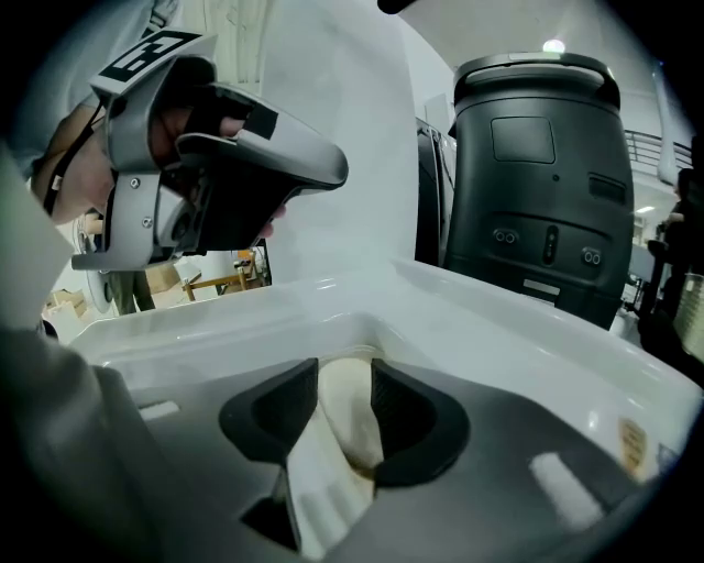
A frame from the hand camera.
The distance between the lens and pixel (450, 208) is 0.729 m.
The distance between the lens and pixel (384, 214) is 0.239 m.
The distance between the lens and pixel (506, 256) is 0.324 m.
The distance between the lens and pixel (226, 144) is 0.069 m.
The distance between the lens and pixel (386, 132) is 0.188 m.
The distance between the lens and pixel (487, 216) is 0.339 m.
